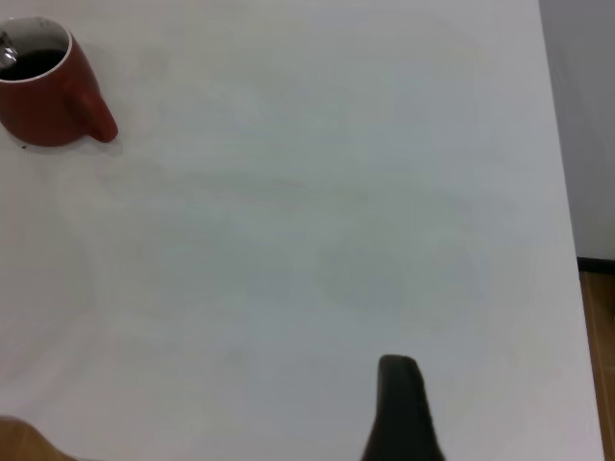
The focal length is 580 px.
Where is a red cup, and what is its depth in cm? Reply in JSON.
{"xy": [52, 108], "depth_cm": 52.1}
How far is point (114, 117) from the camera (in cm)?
58.5
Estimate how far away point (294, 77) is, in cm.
62.5
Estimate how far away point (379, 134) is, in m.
0.598
